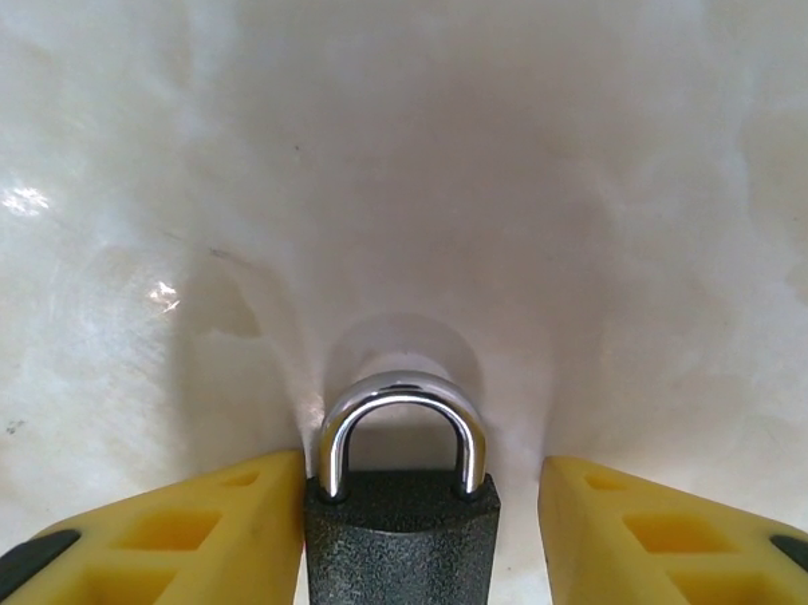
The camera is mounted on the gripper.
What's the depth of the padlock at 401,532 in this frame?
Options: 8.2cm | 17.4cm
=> 8.2cm
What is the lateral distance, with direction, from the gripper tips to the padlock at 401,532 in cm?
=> Left by 0.4cm
